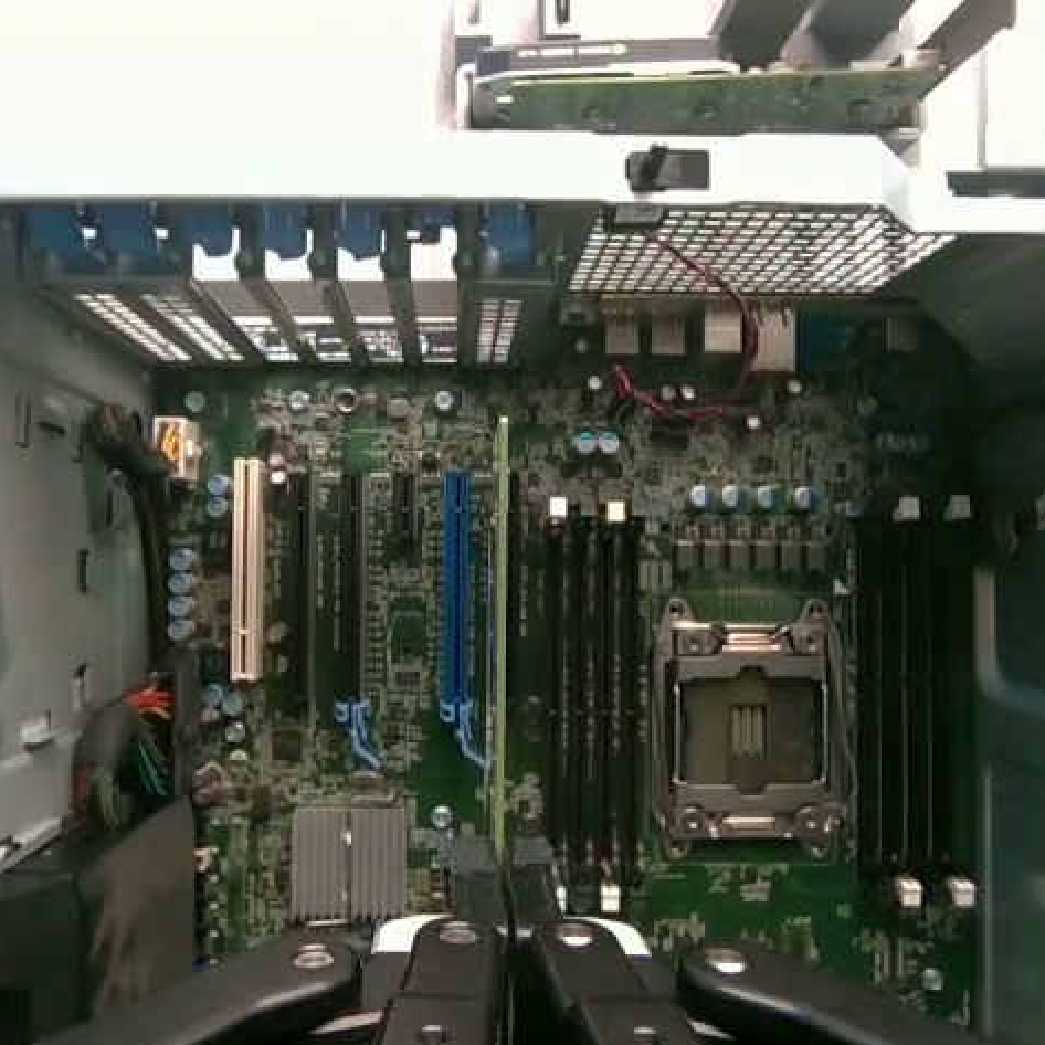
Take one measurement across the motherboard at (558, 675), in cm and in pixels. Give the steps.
Actual size ≈ 30.7 cm
Endpoints: (202, 681), (968, 669)
Size in the image = √((968 - 202)² + (681 - 669)²) = 766 px
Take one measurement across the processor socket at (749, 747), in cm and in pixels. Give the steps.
Actual size ≈ 8.4 cm
Endpoints: (747, 839), (752, 626)
Size in the image = √((752 - 747)² + (839 - 626)²) = 213 px
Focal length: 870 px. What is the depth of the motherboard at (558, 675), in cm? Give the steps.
Distance from the camera = focal length × actual size / size in the image = 870 × 30.7 / 766 = 34.9 cm
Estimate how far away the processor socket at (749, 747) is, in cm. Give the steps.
Distance from the camera = focal length × actual size / size in the image = 870 × 8.4 / 213 = 34.3 cm
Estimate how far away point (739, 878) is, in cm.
34.5
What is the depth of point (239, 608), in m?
0.34
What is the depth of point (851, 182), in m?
0.20
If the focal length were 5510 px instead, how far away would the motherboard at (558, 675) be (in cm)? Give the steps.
Distance from the camera = focal length × actual size / size in the image = 5510 × 30.7 / 766 = 220.8 cm
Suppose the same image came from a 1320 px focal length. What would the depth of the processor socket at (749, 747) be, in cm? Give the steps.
Distance from the camera = focal length × actual size / size in the image = 1320 × 8.4 / 213 = 52.1 cm
